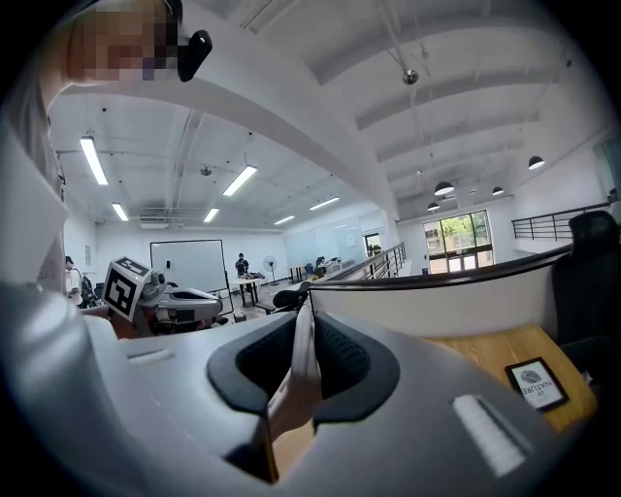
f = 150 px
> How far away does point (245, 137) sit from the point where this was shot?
Depth: 2460 millimeters.
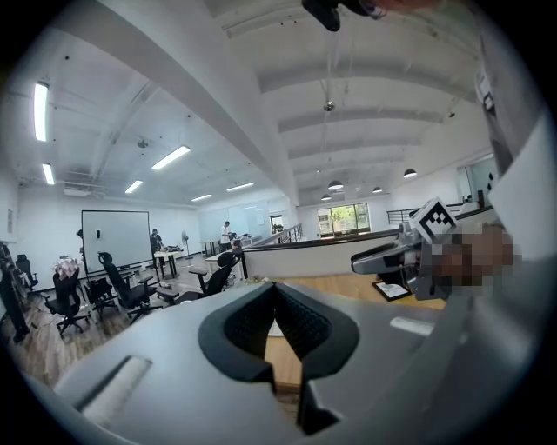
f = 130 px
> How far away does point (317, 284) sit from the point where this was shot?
Depth: 839 millimeters.
